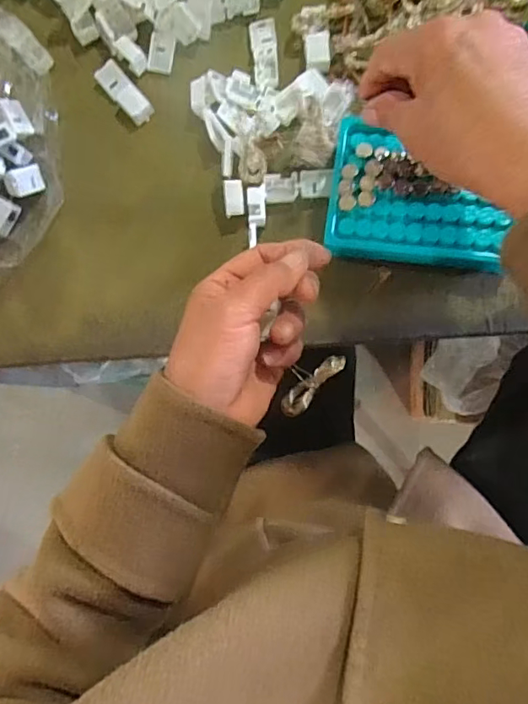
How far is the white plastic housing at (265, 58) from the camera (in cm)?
39.8
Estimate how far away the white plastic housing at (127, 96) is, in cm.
40.7
